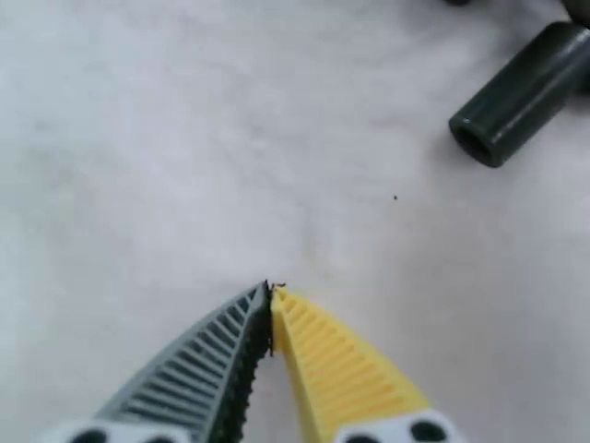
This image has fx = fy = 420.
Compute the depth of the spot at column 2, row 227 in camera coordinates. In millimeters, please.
151 mm from the camera.
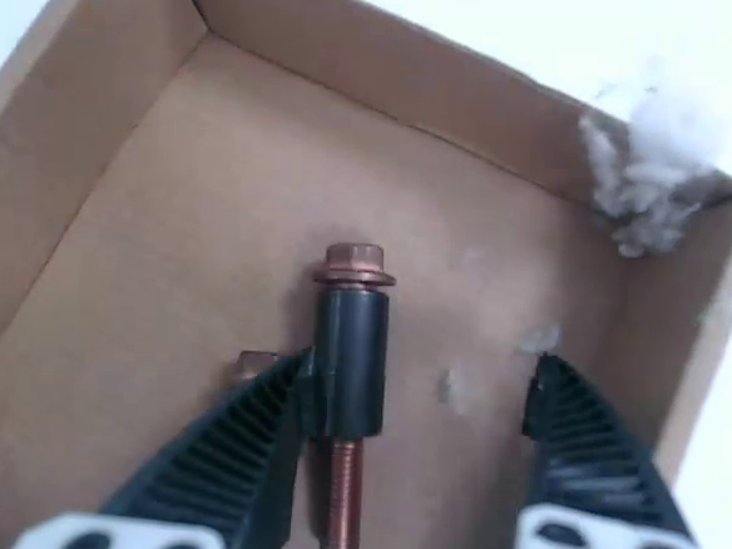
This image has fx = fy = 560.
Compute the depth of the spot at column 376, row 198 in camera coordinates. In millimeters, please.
146 mm from the camera.
